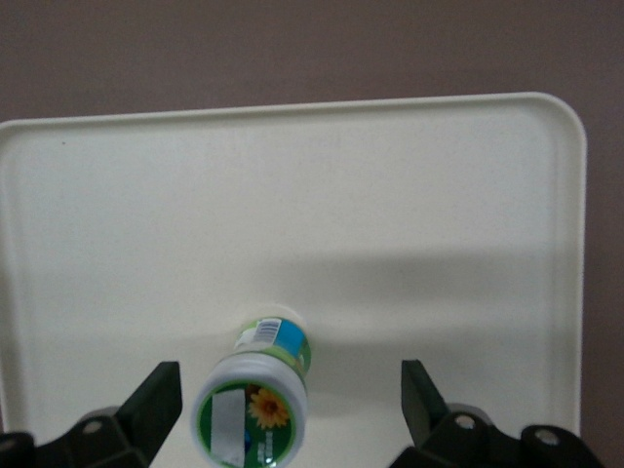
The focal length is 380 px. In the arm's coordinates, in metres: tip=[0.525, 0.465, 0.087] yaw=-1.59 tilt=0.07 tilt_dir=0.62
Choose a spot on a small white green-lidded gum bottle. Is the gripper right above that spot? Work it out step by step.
Small white green-lidded gum bottle: pixel (256, 406)
Where the gripper would land: (308, 302)
Error right in the image ≈ -0.018 m
Error up in the image ≈ -0.027 m
Image right, in the arm's axes = (cos(yaw), sin(yaw)) = (cos(-1.59), sin(-1.59)) = (-0.019, -1.000)
Image up, in the arm's axes = (-sin(yaw), cos(yaw)) = (1.000, -0.019)
Move = error right × image right + error up × image up = -0.018 × (-0.019, -1.000) + (-0.027) × (1.000, -0.019) = (-0.027, 0.019) m
Goal = tip + move = (0.525, 0.465) + (-0.027, 0.019) = (0.498, 0.484) m
Length of the move = √((-0.027)² + 0.019²) = 0.033 m
Lined up (within 0.02 m)? 0.033 ≥ 0.02, so no
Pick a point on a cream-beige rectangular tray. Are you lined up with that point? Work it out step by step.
Cream-beige rectangular tray: pixel (409, 195)
Where the gripper would land: (308, 302)
Error right in the image ≈ 0.068 m
Error up in the image ≈ 0.070 m
Image right, in the arm's axes = (cos(yaw), sin(yaw)) = (cos(-1.59), sin(-1.59)) = (-0.019, -1.000)
Image up, in the arm's axes = (-sin(yaw), cos(yaw)) = (1.000, -0.019)
Move = error right × image right + error up × image up = 0.068 × (-0.019, -1.000) + 0.070 × (1.000, -0.019) = (0.069, -0.069) m
Goal = tip + move = (0.525, 0.465) + (0.069, -0.069) = (0.594, 0.396) m
Length of the move = √(0.069² + (-0.069)²) = 0.098 m
Lined up (within 0.02 m)? 0.098 ≥ 0.02, so no
